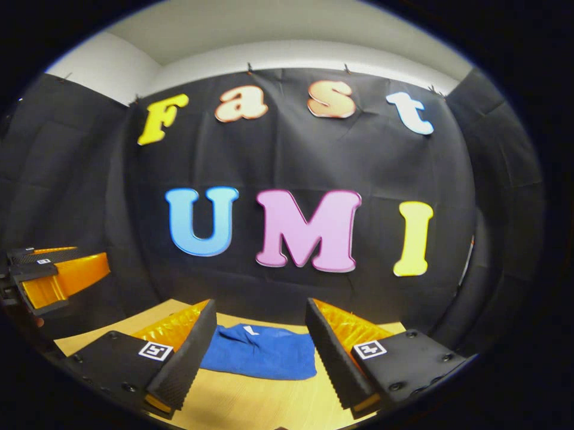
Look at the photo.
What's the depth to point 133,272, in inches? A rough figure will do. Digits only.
30
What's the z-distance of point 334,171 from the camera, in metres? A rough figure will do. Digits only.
0.69
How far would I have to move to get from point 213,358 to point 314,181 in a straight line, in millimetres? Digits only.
810
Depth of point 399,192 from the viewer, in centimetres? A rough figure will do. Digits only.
65
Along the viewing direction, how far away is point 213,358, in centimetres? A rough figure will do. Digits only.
43
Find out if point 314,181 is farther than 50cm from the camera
yes
